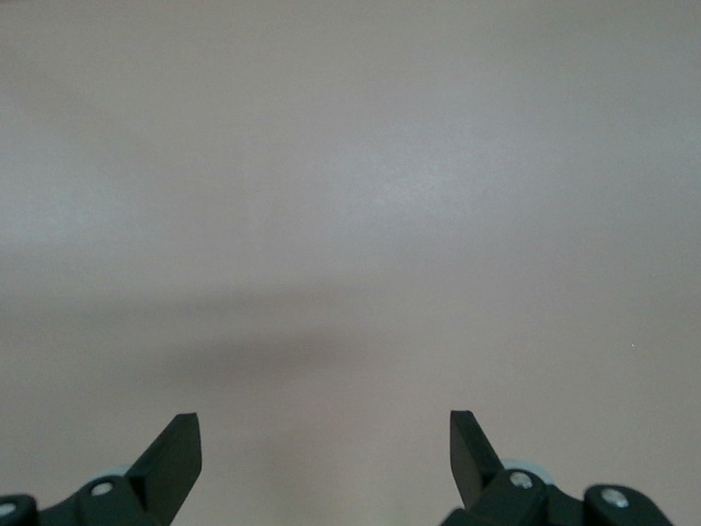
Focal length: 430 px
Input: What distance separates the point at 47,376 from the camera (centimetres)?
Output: 65.4 centimetres
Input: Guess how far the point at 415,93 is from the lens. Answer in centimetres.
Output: 61.5 centimetres
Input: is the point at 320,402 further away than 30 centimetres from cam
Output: Yep
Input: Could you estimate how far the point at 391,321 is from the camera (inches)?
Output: 25.4 inches
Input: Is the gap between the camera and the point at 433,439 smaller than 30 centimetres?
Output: Nope
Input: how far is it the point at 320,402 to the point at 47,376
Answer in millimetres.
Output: 427 millimetres
